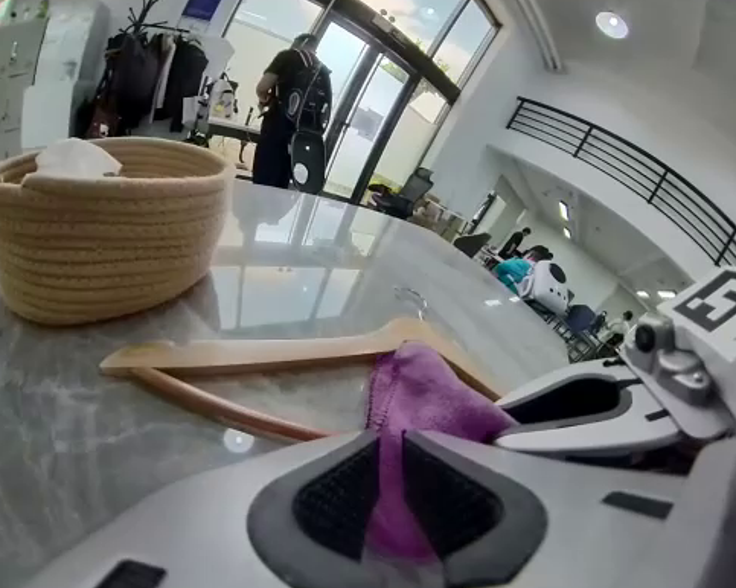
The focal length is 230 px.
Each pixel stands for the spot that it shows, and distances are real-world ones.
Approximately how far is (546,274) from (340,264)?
64.33 inches

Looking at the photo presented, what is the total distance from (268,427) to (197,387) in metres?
0.048

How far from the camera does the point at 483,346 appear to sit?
299 millimetres

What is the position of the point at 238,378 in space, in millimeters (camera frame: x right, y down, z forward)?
(-80, 50, 127)

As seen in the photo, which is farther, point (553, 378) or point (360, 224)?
point (360, 224)

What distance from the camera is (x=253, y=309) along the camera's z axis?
17.9 cm

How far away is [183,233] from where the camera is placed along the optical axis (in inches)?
4.81

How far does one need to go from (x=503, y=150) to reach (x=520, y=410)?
5555 mm

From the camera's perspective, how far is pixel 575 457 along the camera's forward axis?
0.071m

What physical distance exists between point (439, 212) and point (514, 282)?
9.361 ft

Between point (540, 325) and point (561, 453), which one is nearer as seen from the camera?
point (561, 453)

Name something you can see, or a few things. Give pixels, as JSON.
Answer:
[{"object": "coat rack", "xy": [145, 63]}, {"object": "wooden hanger", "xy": [252, 363]}]

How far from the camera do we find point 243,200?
364 mm

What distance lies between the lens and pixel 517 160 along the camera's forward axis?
12.974 ft

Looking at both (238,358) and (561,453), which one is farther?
(238,358)

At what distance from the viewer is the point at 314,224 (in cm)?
39.8

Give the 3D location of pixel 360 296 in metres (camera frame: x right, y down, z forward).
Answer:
(-0.009, 0.003, 0.264)

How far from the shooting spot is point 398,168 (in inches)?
156.80
